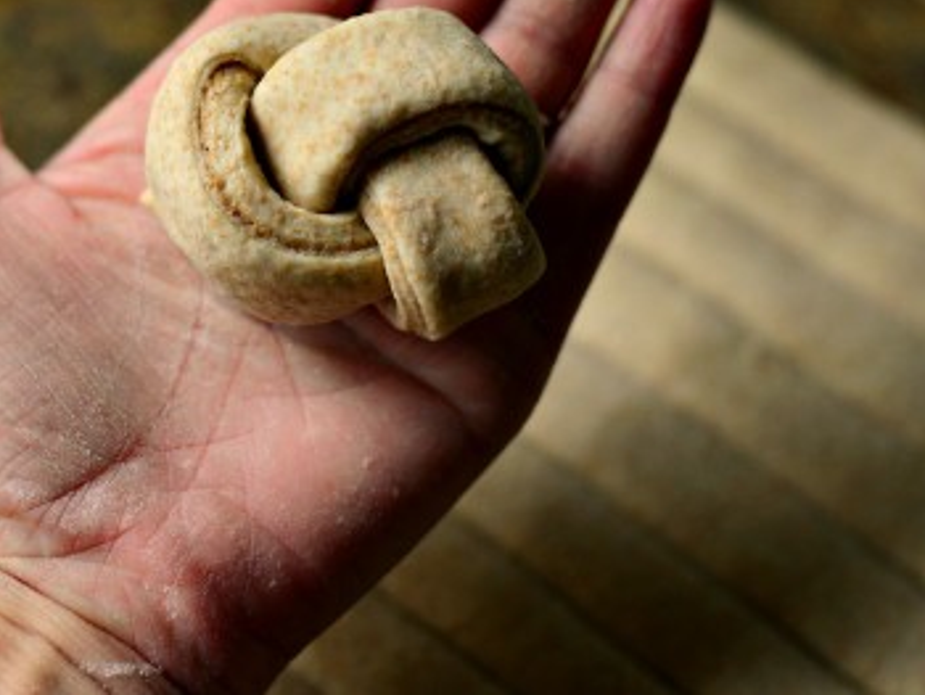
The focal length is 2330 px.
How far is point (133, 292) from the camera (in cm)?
40.7
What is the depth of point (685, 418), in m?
0.454
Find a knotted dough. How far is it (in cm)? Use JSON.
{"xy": [347, 167], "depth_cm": 37.6}
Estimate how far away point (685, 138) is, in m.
0.503
